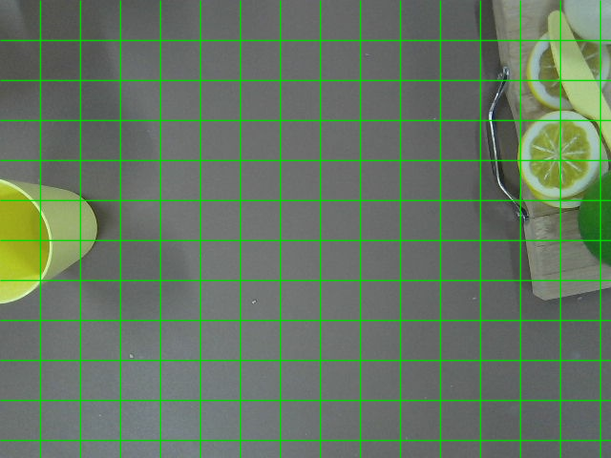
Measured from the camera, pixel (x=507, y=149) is 338 mm away.
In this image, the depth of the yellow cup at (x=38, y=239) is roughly 344 mm.
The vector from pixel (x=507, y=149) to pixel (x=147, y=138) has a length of 274 mm.
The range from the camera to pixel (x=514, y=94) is 320 mm.
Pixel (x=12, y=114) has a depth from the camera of 334 mm.
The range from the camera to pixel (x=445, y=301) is 352 mm.
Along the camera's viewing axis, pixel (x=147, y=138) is 337 mm out.
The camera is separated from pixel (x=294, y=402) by 363 mm.
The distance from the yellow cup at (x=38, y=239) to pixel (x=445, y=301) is 322 mm.
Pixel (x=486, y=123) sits 335 mm from the camera.
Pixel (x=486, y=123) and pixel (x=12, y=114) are 358 mm apart.
